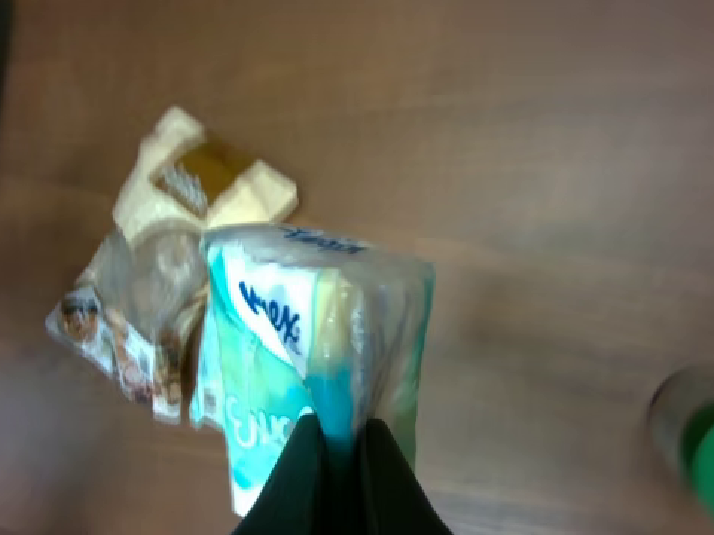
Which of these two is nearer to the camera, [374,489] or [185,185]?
[374,489]

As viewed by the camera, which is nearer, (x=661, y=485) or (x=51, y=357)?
(x=661, y=485)

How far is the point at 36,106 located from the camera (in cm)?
47.5

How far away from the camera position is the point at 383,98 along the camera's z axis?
0.359 metres

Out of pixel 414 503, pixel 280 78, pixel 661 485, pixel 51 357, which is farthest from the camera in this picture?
pixel 51 357

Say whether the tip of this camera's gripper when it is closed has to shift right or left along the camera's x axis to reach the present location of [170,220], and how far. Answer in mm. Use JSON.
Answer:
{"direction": "left", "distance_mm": 146}

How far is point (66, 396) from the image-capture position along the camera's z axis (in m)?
0.458

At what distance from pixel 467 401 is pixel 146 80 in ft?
1.267

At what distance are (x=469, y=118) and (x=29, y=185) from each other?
0.430m

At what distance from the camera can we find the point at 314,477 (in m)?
0.069

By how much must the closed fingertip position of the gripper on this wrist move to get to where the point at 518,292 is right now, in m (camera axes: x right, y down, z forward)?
(0.109, -0.018, 0.231)

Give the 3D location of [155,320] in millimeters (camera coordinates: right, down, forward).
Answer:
(-157, 41, 375)

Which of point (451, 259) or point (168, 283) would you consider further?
point (168, 283)

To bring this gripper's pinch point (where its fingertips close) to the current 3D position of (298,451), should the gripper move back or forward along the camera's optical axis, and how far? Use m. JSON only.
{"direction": "back", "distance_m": 0.018}

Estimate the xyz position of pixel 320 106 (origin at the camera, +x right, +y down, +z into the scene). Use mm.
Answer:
(-28, -126, 376)

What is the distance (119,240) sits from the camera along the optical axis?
391 mm

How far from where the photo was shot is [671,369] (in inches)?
11.59

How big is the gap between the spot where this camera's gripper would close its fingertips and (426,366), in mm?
258

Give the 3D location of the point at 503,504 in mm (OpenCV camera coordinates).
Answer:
(100, 161, 326)

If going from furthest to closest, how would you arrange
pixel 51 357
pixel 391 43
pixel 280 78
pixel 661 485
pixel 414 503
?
1. pixel 51 357
2. pixel 280 78
3. pixel 391 43
4. pixel 661 485
5. pixel 414 503

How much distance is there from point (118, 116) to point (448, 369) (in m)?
0.368

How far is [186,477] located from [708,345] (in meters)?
0.402

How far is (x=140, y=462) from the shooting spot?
42.8 centimetres

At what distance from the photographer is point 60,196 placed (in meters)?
0.463

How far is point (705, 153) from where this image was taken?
29.0 centimetres

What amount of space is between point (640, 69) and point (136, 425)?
1.578ft

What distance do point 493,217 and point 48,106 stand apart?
17.27 inches
